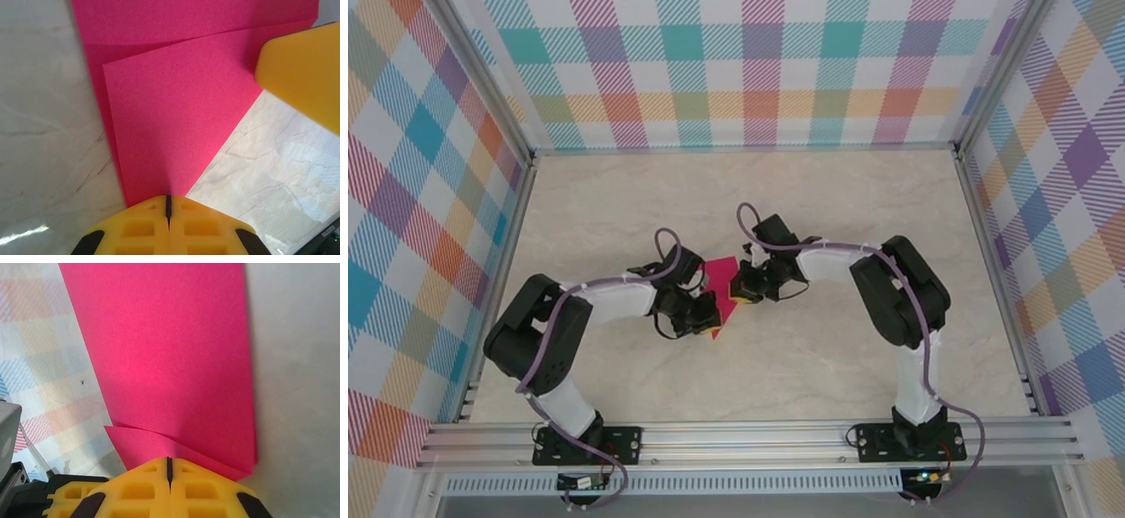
Estimate the distance between the camera and the spot at pixel (253, 16). Answer: 2.9 inches
Is distance camera to the pink paper at (175, 122) smaller than 1.9 inches? Answer: no
Camera-to-spot at pixel (244, 100) range? Answer: 3.5 inches
depth from camera for the spot at pixel (277, 212) Answer: 7.3 inches
Please give distance of the spot at pixel (277, 212) from the pink paper at (175, 122). Answer: 6.6 inches
